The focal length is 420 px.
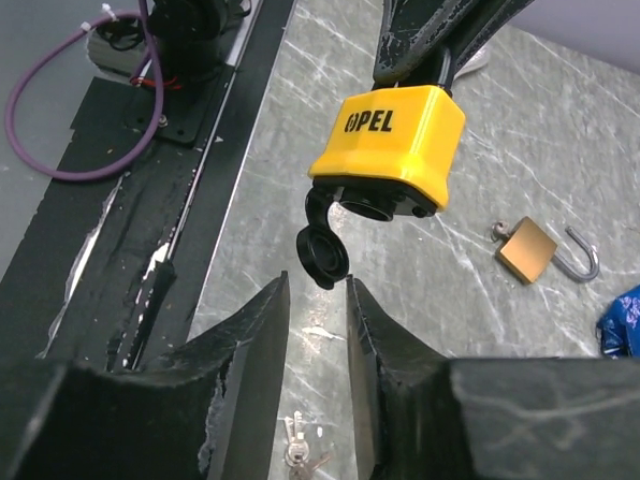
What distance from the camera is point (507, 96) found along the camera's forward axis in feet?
1.849

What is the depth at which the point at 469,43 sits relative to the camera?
14.4 cm

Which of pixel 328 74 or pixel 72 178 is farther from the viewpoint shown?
pixel 328 74

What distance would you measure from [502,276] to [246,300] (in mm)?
283

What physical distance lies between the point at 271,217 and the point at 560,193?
371mm

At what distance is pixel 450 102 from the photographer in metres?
0.131

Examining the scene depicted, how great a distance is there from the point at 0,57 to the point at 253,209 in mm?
290

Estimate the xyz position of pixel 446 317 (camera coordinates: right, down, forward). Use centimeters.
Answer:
(13.2, 8.0, 43.7)

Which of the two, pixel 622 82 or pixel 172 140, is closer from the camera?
pixel 172 140

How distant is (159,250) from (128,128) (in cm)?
13.1

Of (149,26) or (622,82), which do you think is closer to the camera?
(149,26)

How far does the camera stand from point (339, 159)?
0.459 ft

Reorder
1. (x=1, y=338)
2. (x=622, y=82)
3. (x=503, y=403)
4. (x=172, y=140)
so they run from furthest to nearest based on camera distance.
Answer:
(x=622, y=82) → (x=172, y=140) → (x=1, y=338) → (x=503, y=403)

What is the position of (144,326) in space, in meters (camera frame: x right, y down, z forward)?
(-0.154, 0.076, 0.374)

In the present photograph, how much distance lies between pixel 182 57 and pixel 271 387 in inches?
15.56

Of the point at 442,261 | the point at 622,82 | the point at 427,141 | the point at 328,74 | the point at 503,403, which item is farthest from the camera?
the point at 622,82

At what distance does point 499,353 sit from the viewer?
1.433 ft

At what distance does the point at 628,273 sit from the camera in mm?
510

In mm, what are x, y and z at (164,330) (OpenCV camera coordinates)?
(-139, 81, 383)

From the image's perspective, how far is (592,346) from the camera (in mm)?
465

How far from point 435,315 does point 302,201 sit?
0.182 metres

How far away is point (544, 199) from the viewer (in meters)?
0.520

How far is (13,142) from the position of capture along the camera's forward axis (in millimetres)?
392
